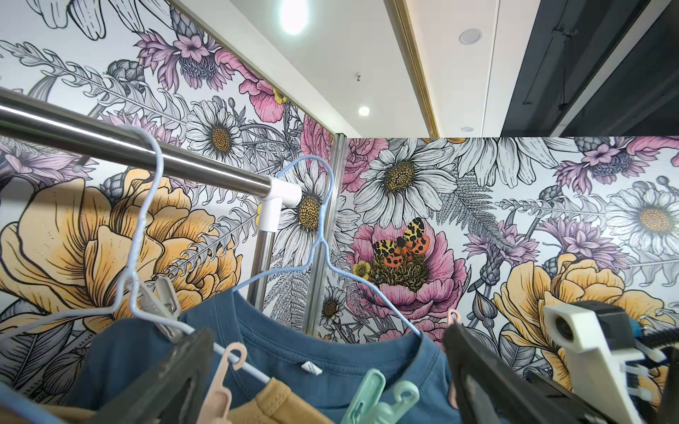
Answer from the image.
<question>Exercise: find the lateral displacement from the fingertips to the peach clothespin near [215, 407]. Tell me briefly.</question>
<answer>For the peach clothespin near [215, 407]: 7.3 cm left.</answer>
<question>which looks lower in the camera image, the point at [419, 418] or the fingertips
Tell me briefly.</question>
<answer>The point at [419, 418] is lower in the camera image.</answer>
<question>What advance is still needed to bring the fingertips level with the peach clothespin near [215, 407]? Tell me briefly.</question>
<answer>About 1.8 cm.</answer>
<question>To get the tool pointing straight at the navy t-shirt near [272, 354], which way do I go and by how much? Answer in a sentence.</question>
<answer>Adjust 5.5 cm left and 12.6 cm down.</answer>
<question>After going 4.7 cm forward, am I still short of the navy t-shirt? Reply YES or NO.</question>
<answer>YES</answer>
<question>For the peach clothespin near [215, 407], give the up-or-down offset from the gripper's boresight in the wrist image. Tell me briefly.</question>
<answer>Around 8.6 cm down, I think.</answer>
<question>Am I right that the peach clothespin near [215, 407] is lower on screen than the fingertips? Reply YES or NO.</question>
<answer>YES.</answer>
